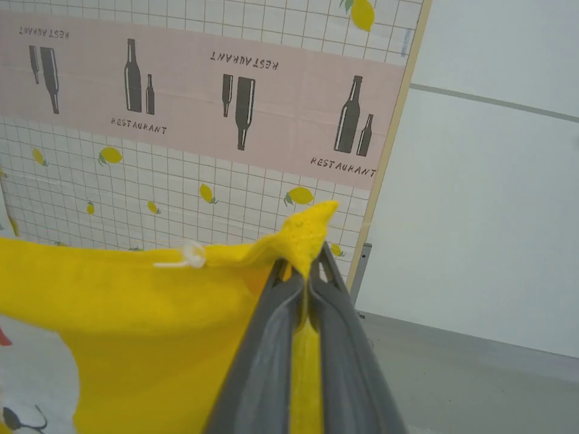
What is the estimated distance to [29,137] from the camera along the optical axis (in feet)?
3.052

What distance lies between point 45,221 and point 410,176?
49.48 inches

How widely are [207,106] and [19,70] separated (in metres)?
0.588

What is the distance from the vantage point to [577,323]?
39.04 inches

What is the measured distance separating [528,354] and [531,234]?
54.8 centimetres

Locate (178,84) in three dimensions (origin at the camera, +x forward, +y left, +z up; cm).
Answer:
(78.2, 28.9, 34.7)

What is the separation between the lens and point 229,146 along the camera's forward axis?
818mm

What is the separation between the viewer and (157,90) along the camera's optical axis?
797 mm

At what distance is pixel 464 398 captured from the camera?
93.5 cm

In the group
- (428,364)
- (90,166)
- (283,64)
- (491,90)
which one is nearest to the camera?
(283,64)

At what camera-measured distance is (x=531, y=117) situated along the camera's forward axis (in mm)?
803

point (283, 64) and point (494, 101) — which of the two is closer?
point (283, 64)

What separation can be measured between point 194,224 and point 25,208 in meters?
0.657

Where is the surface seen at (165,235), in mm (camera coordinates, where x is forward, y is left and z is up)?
(971, 397, -60)

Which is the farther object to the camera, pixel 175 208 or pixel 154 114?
pixel 175 208

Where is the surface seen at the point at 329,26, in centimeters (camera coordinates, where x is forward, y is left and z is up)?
(67.3, -9.2, 43.5)

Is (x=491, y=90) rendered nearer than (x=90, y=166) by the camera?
Yes

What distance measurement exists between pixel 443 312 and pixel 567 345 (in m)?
0.461

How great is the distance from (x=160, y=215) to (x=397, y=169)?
75.7cm

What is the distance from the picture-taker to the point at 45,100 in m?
0.870

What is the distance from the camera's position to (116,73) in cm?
79.9

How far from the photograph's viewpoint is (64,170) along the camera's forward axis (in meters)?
0.954

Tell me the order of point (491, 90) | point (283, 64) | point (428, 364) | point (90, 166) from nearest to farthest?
point (283, 64) < point (491, 90) < point (90, 166) < point (428, 364)
